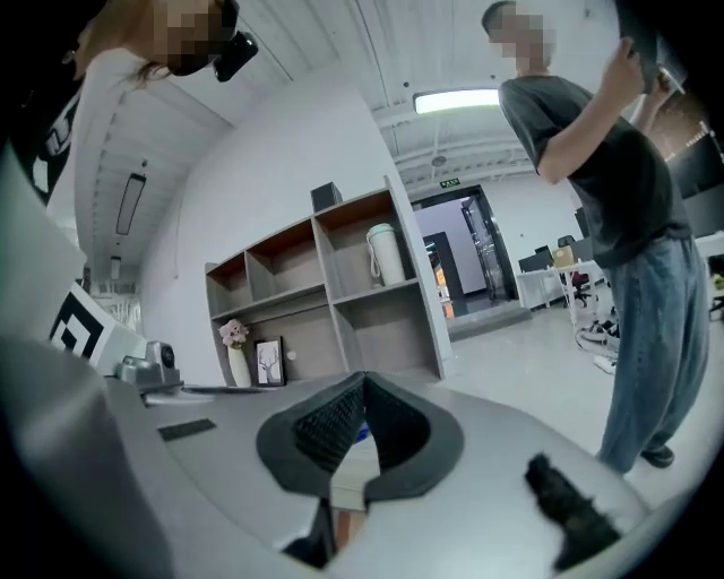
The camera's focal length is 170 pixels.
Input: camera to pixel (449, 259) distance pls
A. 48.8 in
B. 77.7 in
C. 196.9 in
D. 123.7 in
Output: D
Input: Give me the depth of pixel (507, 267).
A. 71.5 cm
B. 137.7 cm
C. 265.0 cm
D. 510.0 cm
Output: C
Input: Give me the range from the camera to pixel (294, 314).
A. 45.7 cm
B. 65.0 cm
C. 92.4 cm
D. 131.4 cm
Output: B
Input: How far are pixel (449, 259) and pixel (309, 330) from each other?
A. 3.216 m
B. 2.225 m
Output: A
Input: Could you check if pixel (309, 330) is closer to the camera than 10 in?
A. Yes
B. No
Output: B
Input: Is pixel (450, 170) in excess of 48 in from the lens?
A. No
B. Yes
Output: B
